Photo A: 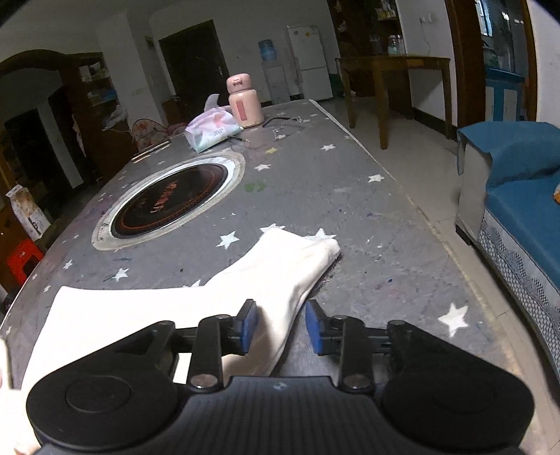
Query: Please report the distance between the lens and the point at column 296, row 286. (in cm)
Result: 17
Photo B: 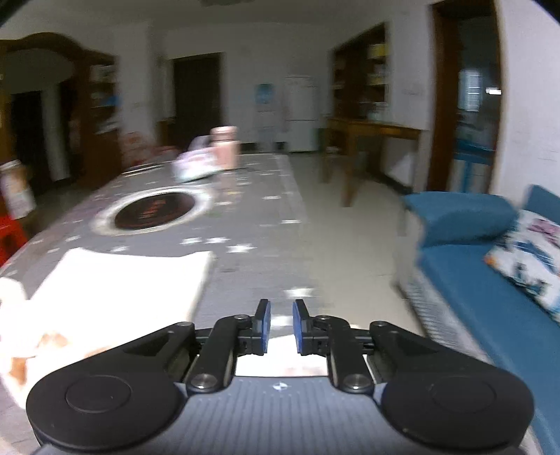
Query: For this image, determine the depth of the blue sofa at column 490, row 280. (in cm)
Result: 77
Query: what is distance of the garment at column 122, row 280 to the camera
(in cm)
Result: 32
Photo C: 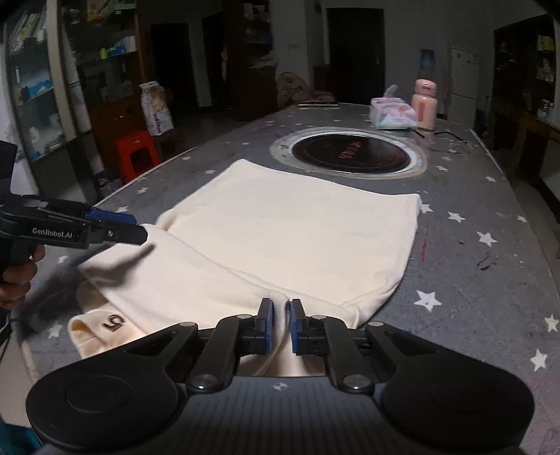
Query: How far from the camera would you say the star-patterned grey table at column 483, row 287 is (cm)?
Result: 19
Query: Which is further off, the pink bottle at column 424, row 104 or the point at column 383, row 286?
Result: pink bottle at column 424, row 104
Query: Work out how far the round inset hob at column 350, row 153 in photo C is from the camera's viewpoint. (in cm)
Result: 47
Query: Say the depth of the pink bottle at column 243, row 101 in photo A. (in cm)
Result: 59
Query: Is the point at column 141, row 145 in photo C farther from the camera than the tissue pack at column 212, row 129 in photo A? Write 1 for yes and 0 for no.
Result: 1
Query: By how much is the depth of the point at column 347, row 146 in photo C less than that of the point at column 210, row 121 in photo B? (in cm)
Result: 384
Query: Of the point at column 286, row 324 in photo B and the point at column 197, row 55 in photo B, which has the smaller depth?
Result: point at column 286, row 324 in photo B
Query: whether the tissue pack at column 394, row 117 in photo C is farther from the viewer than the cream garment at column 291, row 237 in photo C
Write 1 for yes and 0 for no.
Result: 1
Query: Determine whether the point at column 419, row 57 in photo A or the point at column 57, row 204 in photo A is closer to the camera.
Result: point at column 419, row 57 in photo A
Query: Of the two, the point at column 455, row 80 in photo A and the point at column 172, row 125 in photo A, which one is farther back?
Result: point at column 172, row 125 in photo A
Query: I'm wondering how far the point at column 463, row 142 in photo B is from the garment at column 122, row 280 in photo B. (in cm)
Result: 308
